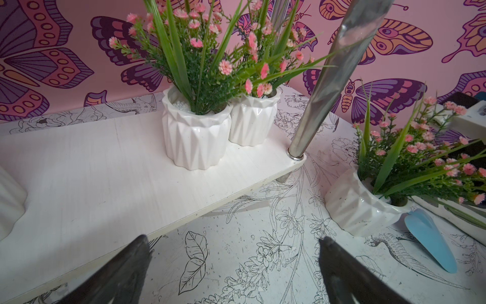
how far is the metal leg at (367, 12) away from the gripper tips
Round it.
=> Roughly 9 inches.
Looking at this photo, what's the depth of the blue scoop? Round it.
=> Maybe 11 inches.
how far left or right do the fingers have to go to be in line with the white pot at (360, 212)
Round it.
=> Maybe 7 inches right.
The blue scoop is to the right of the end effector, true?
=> Yes.
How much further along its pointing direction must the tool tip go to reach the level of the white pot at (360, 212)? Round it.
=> About 5 inches, forward only.
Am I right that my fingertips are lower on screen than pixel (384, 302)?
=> No.
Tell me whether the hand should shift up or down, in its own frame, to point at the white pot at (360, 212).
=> Move the gripper down.
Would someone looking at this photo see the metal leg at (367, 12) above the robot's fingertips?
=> Yes.
